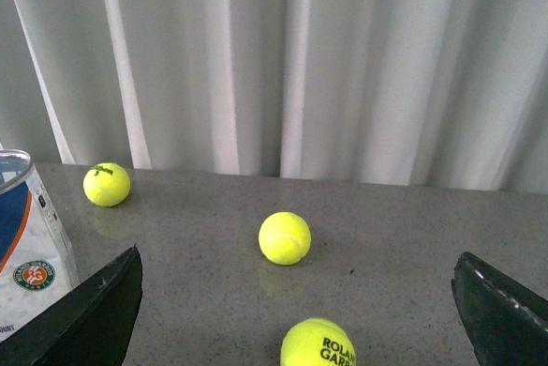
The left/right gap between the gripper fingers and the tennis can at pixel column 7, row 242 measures 18.6 centimetres left.
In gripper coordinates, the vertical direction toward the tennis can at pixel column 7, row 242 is down.
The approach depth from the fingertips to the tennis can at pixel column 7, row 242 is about 12.5 centimetres.
